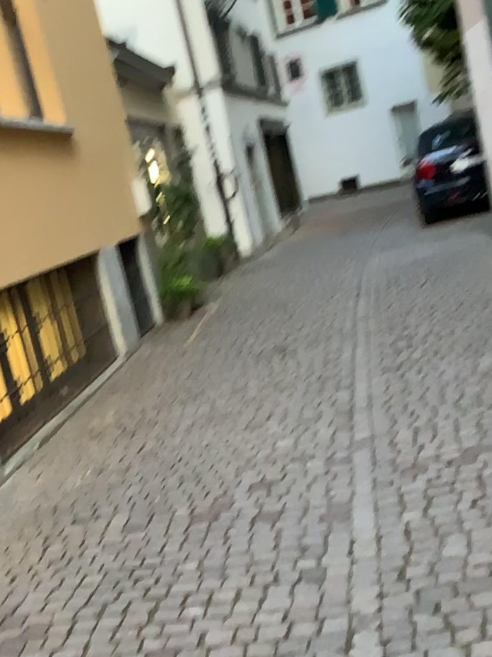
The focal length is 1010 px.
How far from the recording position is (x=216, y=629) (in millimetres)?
3156

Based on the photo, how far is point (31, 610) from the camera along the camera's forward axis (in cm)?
357

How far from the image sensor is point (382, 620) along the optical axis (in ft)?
9.89

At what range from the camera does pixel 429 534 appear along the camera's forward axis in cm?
358

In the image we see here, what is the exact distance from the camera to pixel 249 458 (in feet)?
16.2

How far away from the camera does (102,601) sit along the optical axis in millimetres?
3533

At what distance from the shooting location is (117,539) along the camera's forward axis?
4152 mm
